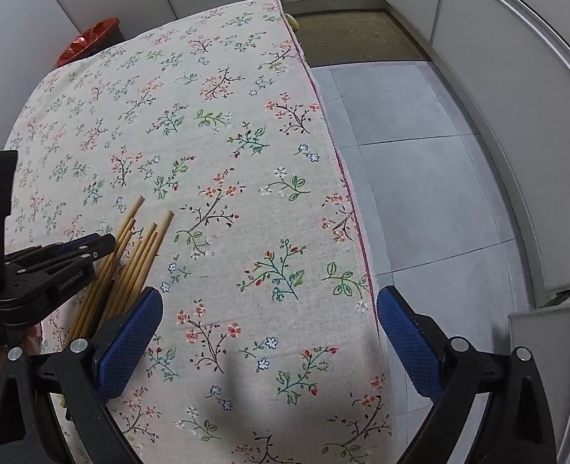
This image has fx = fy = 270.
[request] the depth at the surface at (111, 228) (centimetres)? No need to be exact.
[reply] 23 centimetres
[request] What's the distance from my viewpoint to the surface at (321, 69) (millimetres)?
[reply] 676 millimetres
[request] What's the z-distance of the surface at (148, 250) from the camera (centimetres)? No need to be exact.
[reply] 22 centimetres
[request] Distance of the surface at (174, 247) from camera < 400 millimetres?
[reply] yes
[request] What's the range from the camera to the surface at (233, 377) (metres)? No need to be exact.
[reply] 0.18 metres
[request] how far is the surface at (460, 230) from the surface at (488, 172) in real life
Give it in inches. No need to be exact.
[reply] 8 inches
